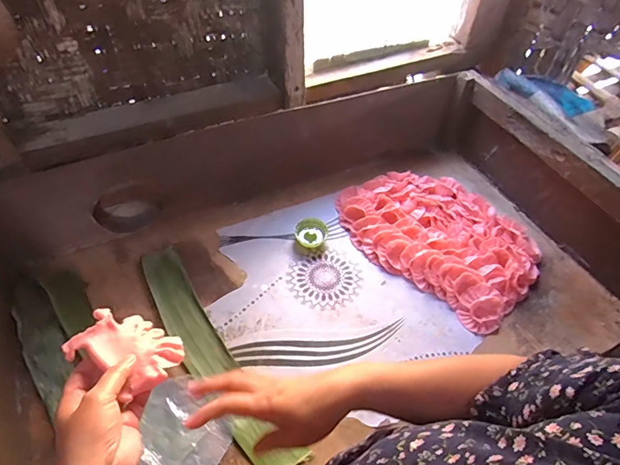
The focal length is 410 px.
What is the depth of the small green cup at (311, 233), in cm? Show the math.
Endpoints: (294, 233), (327, 233)
Real size: about 6.2 cm
Size in pixels = 327 - 294 = 33 px
Depth = focal length * real size / size in pixels = 410 * 6.2 / 33 = 77.0 cm
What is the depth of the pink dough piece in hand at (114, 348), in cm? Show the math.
Endpoints: (93, 314), (167, 375)
Real size: about 9.4 cm
Size in pixels = sqrt((167 - 93)^2 + (375 - 314)^2) = 96 px
Depth = focal length * real size / size in pixels = 410 * 9.4 / 96 = 40.1 cm
